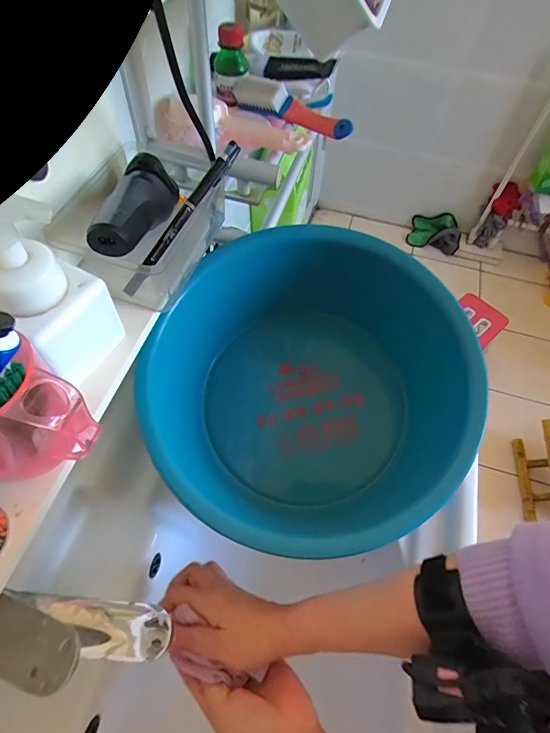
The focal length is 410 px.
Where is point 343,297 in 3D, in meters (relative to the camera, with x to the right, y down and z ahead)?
(0.098, -0.100, 0.592)

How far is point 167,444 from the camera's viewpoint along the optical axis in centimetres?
42.9

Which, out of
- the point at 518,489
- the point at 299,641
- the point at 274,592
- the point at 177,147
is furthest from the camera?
the point at 518,489

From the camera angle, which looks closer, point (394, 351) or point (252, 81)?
point (252, 81)

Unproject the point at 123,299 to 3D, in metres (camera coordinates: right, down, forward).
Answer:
(-0.132, -0.059, 0.358)

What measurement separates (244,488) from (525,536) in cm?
32.2

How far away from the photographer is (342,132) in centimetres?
46.3

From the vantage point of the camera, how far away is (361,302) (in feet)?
1.91

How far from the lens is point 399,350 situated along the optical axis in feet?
1.90

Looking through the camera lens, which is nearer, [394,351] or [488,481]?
[394,351]

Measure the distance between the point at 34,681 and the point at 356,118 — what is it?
2213 mm

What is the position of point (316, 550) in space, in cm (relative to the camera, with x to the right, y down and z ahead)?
(3.9, 17.3, 38.7)

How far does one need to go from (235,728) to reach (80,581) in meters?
0.22

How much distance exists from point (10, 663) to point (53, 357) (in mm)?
210

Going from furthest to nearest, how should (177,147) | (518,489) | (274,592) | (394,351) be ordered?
(518,489) > (394,351) > (274,592) > (177,147)

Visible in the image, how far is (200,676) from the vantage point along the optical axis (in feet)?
1.21

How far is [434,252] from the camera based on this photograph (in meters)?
2.10

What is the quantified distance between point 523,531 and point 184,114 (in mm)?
509

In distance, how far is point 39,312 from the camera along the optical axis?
10.42 inches

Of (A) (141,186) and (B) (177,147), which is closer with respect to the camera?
(A) (141,186)

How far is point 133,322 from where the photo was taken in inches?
14.00

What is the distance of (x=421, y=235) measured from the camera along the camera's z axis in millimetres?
2095

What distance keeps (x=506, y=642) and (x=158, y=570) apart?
38.0 centimetres
